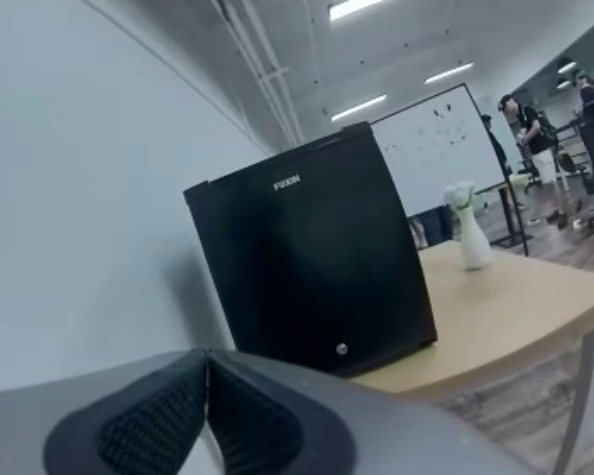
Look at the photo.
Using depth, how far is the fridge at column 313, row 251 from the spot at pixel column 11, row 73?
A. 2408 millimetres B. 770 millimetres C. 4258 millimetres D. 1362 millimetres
B. 770 millimetres
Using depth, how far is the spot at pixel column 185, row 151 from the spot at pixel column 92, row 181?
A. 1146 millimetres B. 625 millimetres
B. 625 millimetres
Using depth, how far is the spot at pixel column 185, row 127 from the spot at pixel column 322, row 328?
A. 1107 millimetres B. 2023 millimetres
A. 1107 millimetres
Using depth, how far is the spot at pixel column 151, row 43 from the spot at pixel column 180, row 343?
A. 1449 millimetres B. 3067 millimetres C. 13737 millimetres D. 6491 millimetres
A. 1449 millimetres
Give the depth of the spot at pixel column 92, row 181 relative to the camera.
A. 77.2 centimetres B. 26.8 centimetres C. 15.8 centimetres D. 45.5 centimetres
D. 45.5 centimetres
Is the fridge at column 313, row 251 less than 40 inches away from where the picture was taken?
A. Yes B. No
A. Yes
